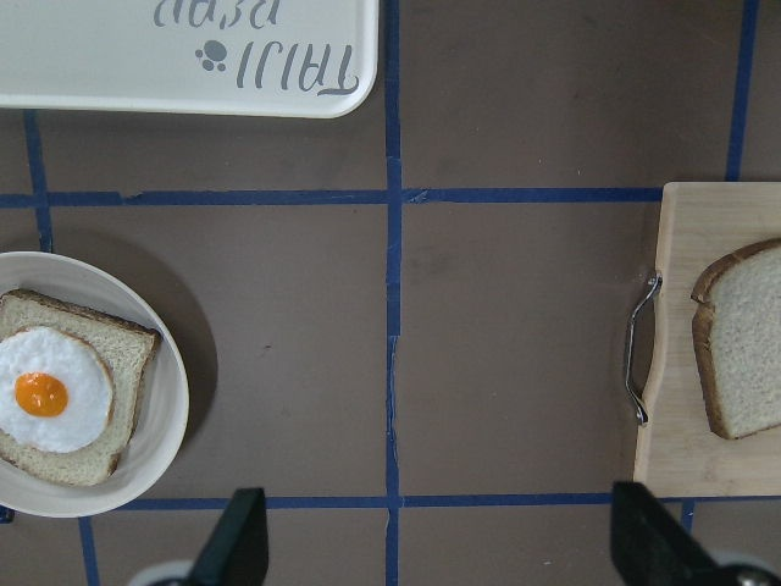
Question: For a person standing where the camera is and facing the same way, which hand, left or right, is nearer to the plate at (68,280)?
A: left B: right
Answer: A

Question: Would it be wrong to say the gripper is to the left of the bread at (736,324) in the wrist camera image?
A: no B: yes
Answer: A

Question: If the photo were flipped horizontally, which side would the plate at (68,280) be on, left or right?
A: left B: right
Answer: B

